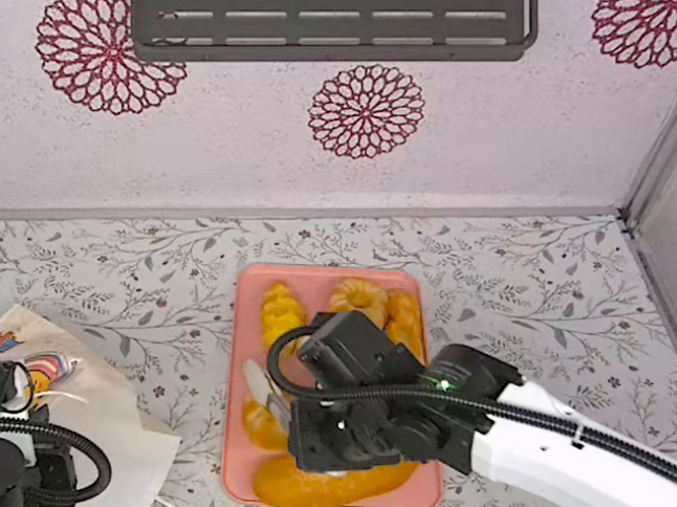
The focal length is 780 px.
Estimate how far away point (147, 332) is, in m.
1.102
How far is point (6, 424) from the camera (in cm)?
51.6
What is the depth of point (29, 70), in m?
1.081
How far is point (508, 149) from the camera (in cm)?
119.9
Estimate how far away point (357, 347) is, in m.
0.601
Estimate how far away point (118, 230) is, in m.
1.227
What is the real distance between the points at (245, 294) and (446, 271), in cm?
30.5
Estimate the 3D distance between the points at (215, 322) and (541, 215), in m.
0.561
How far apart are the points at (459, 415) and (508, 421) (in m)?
0.032
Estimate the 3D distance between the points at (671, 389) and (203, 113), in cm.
74.5
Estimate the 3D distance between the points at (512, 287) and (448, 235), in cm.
13.3
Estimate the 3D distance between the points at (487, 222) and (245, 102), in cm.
43.3
